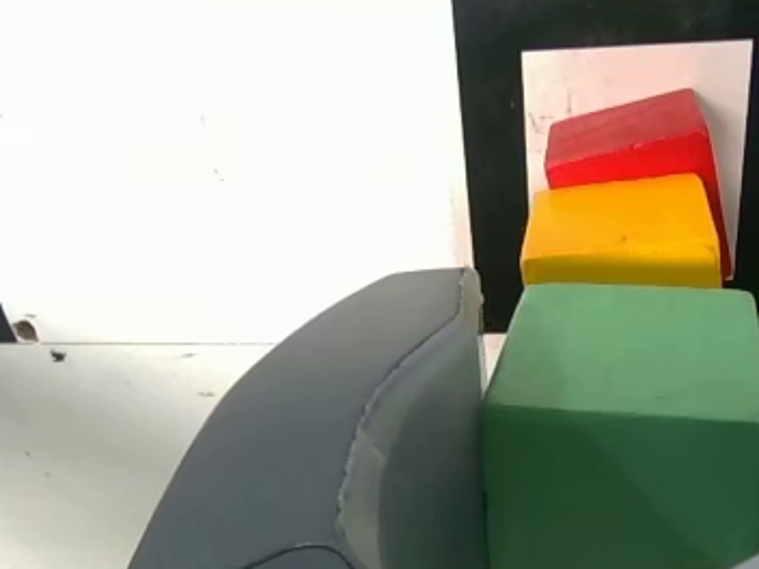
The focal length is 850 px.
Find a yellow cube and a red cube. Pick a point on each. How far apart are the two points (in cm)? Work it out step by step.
Yellow cube: pixel (615, 233), depth ≈ 17.9 cm
Red cube: pixel (652, 136), depth ≈ 19.9 cm
Offset across the image ≈ 2.9 cm
Depth offset = 19.9 - 17.9 = 2.0 cm
Total distance = sqrt(offset across the image^2 + depth offset^2) = sqrt(2.9^2 + 2.0^2) = 3.5 cm
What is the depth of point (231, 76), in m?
0.242
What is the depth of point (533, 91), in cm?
23.4
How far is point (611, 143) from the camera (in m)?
0.206
